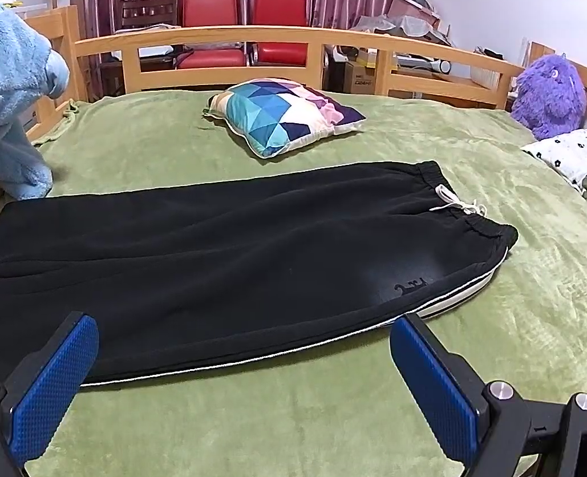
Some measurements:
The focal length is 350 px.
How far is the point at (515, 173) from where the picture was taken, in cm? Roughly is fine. 90 cm
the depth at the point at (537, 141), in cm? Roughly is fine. 118 cm
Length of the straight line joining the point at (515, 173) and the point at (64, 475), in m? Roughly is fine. 1.19 m
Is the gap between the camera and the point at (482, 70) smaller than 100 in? Yes
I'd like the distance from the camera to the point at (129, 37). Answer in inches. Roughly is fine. 37 in
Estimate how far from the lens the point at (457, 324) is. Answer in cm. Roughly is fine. 46 cm
